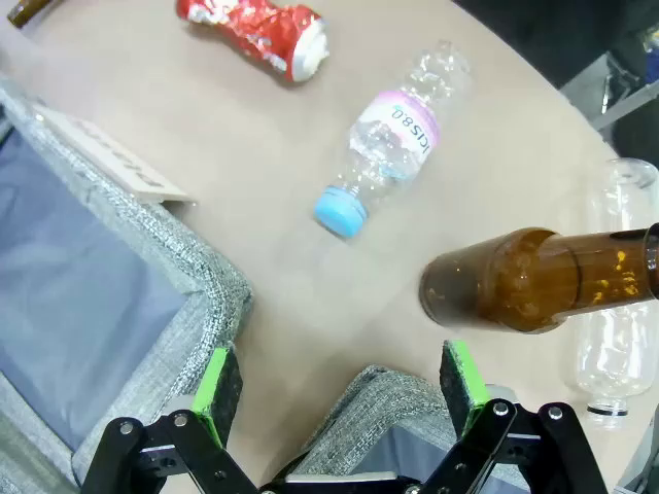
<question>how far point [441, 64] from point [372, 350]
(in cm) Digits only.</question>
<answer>23.9</answer>
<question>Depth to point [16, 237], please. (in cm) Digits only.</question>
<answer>22.2</answer>
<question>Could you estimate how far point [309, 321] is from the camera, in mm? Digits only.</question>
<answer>253</answer>
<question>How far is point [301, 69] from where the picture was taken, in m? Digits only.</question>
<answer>0.244</answer>
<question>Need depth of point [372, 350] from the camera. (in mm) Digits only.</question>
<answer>257</answer>
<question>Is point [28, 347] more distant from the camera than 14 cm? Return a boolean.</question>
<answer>true</answer>
